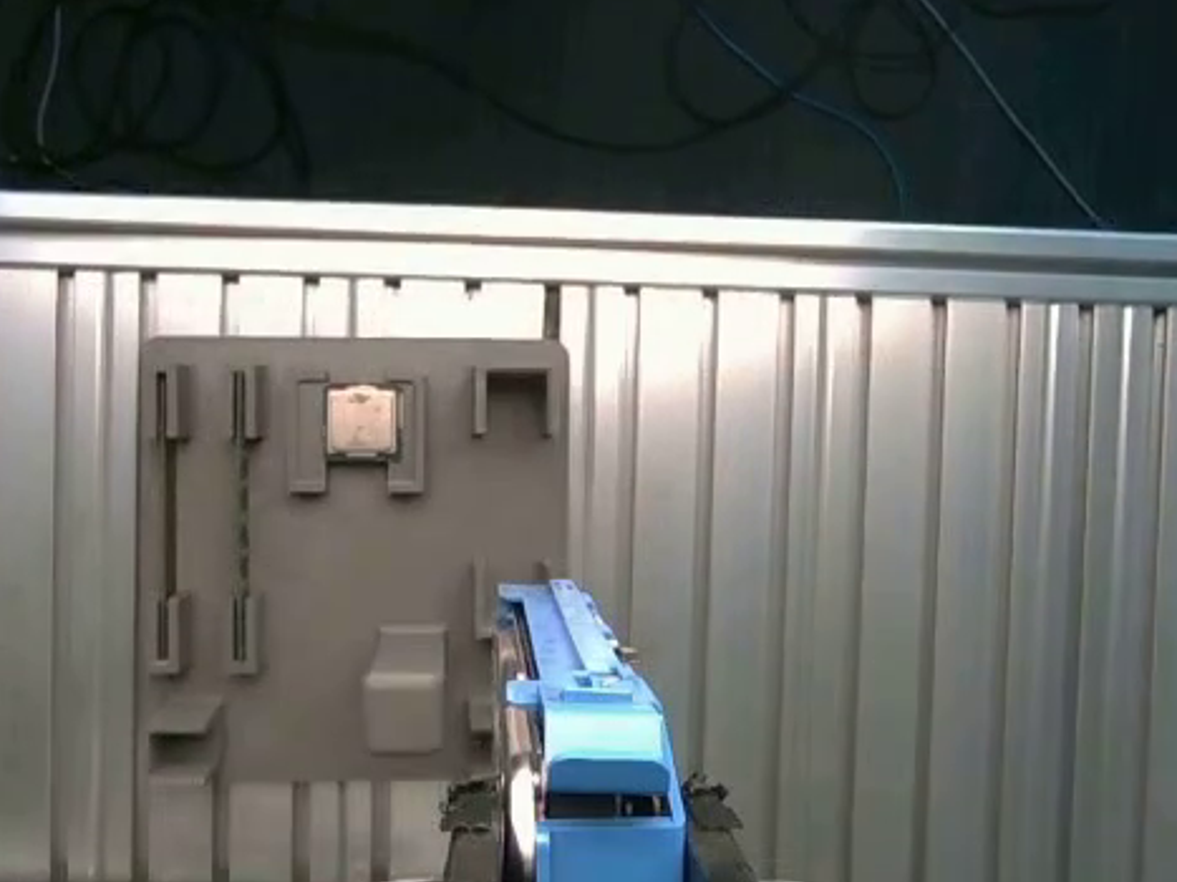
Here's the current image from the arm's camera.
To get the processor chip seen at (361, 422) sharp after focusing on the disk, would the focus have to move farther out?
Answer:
yes
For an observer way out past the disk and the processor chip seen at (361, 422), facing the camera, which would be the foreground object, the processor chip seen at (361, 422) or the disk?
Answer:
the processor chip
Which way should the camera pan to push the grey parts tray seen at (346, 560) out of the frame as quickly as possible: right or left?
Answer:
right
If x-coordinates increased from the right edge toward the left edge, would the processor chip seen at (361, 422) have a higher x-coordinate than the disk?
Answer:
yes
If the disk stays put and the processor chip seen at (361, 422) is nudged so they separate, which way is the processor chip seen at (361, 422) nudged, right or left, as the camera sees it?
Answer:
left
